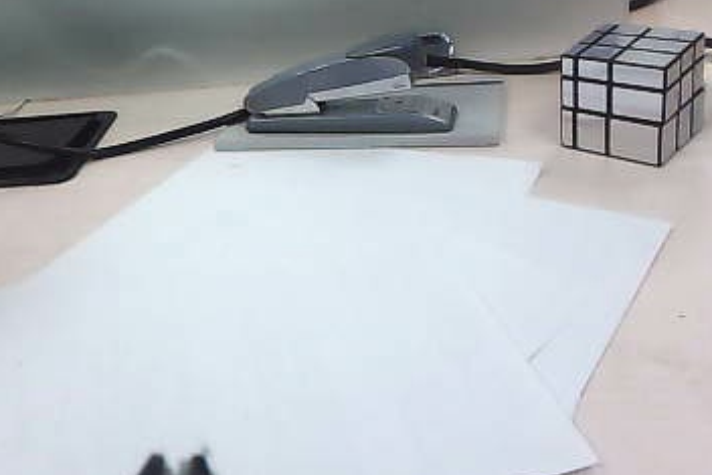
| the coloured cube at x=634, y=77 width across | 7.6 centimeters. |
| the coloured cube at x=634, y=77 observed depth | 49.1 centimeters. |
